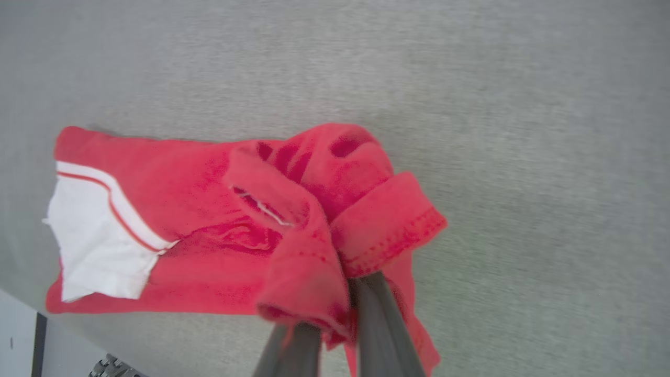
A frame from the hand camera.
Q: Which is the closer of the two, pixel (97,145) or pixel (460,264)?
A: pixel (460,264)
Q: How far is pixel (145,237) from where the picture was taken in inches?
A: 7.5
Q: For my depth test, please say which of pixel (412,64) and pixel (555,155) is the farther object.
A: pixel (412,64)
Q: Along the viewing direction, how far away is pixel (239,132) in inches?
A: 7.5
Q: Between pixel (145,237) and pixel (460,264), what's the distance in inches?
A: 8.6
Q: I want to know how far pixel (422,306) is from the camera. Answer in inches.
A: 6.1
